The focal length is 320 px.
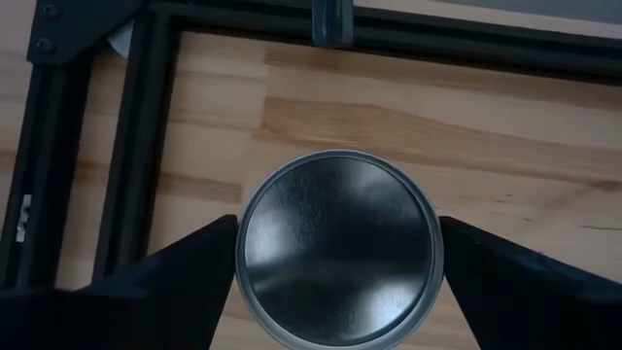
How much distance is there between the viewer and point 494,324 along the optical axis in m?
0.078

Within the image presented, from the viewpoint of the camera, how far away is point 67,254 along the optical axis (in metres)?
0.182

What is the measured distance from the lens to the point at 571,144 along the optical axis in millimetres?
198

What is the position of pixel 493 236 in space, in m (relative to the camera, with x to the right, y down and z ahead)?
(0.051, 0.017, 0.088)

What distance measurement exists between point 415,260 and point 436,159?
0.117 metres

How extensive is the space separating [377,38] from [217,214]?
0.143m

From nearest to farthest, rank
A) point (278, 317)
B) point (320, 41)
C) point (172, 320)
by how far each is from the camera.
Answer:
point (172, 320), point (278, 317), point (320, 41)

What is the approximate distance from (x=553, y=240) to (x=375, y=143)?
12.5 cm

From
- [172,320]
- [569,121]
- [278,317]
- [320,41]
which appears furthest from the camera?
[569,121]

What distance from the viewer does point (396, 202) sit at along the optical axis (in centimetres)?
9.7

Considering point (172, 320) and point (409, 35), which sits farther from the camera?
point (409, 35)

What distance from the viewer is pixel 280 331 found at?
0.091 metres

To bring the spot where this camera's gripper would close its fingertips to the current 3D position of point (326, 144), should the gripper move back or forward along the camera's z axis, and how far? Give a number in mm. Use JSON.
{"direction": "forward", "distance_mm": 86}

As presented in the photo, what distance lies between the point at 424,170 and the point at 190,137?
0.480ft

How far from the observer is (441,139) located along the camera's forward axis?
197 millimetres

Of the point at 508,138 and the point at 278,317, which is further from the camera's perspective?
the point at 508,138

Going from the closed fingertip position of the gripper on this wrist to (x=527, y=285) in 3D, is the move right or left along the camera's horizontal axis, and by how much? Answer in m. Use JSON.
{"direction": "right", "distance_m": 0.036}

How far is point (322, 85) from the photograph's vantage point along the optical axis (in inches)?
7.81

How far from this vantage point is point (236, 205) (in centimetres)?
19.2

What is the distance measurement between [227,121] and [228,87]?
0.021 metres

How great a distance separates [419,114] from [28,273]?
0.244 metres

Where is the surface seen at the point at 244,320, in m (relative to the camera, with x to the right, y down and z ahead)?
(-0.041, 0.085, 0.188)

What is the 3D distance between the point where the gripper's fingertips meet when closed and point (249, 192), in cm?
9.7

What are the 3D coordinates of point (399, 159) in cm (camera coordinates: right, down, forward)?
(5.4, -1.1, 19.5)

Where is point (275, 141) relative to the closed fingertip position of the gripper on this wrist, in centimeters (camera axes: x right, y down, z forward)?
(-3.4, -4.2, 8.6)

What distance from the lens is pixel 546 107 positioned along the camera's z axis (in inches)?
7.84

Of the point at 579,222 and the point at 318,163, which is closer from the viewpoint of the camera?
the point at 318,163
